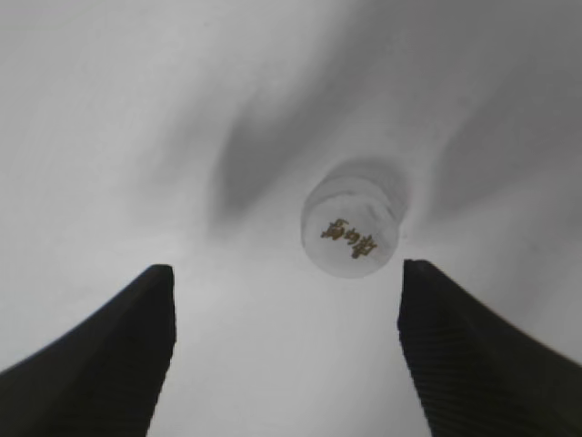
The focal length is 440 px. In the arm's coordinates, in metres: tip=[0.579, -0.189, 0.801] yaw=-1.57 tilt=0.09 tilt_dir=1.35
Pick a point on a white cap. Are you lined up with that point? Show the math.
White cap: pixel (352, 228)
Going straight down, the gripper lands at: (293, 254)
Offset right in the picture ≈ 0.017 m
Offset up in the picture ≈ 0.018 m
Picture right, in the arm's axes = (cos(yaw), sin(yaw)) = (cos(-1.57), sin(-1.57)) = (0.001, -1.000)
Picture up, in the arm's axes = (-sin(yaw), cos(yaw)) = (1.000, 0.001)
Move = offset right × picture right + offset up × picture up = 0.017 × (0.001, -1.000) + 0.018 × (1.000, 0.001) = (0.018, -0.017) m
New position = tip + move = (0.579, -0.189) + (0.018, -0.017) = (0.597, -0.206) m
Length of the move = √(0.018² + (-0.017)²) = 0.025 m
Lined up (within 0.02 m)? 0.025 ≥ 0.02, so no
